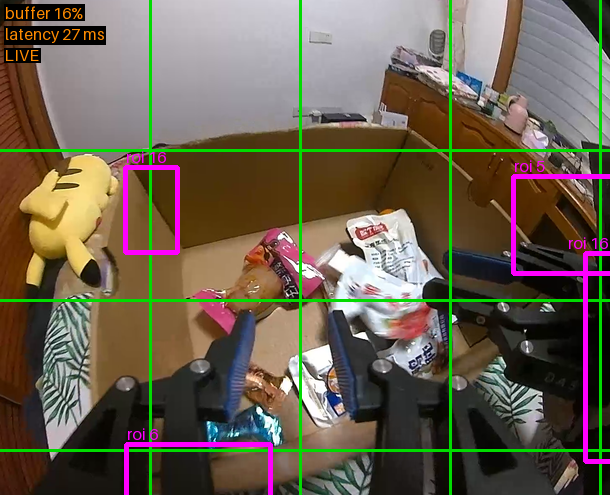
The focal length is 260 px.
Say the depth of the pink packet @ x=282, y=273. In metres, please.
0.241 meters.
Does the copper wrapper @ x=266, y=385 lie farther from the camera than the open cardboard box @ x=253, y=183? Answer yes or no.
No.
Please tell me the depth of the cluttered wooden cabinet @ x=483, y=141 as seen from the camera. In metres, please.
1.114 meters.
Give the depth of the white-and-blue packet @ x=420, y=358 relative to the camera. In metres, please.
0.181 meters.
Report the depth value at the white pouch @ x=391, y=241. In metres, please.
0.269 meters.
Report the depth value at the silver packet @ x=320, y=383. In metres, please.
0.189 meters.
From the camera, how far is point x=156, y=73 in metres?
1.158 meters.
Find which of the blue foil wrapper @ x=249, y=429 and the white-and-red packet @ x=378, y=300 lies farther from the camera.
The white-and-red packet.
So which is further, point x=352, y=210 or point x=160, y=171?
Point x=352, y=210.
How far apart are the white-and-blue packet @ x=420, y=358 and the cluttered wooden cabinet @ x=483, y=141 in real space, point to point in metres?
1.490 meters.
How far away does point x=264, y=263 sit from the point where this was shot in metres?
0.244 meters.
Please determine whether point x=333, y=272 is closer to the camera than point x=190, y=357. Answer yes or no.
No.
